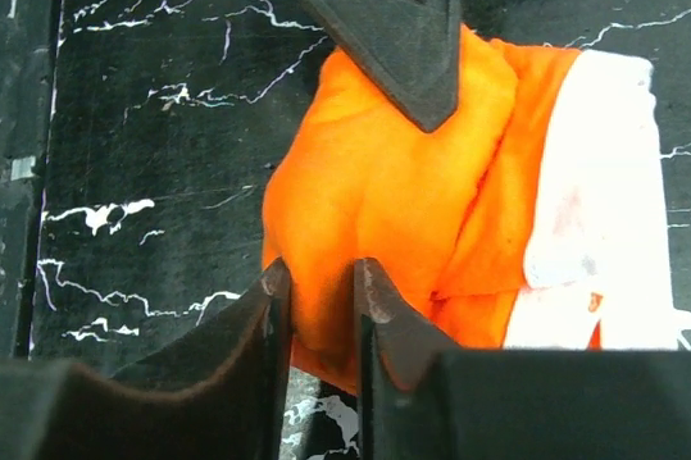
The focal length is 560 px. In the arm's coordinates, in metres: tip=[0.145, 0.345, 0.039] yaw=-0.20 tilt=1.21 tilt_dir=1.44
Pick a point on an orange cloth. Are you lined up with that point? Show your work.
Orange cloth: at (413, 199)
Where the gripper would land if it went straight down: (323, 269)
Gap right in the picture ≈ 0.025 m
Gap up in the picture ≈ 0.017 m
Picture right, in the arm's axes = (cos(yaw), sin(yaw)) = (cos(-0.20), sin(-0.20)) = (0.980, -0.199)
Picture up, in the arm's axes = (-sin(yaw), cos(yaw)) = (0.199, 0.980)
Move = gap right × picture right + gap up × picture up = 0.025 × (0.980, -0.199) + 0.017 × (0.199, 0.980) = (0.028, 0.012) m
New position = tip + move = (0.145, 0.345) + (0.028, 0.012) = (0.173, 0.357) m
Length of the move = √(0.028² + 0.012²) = 0.030 m
Lined up (within 0.02 m)? 0.030 ≥ 0.02, so no
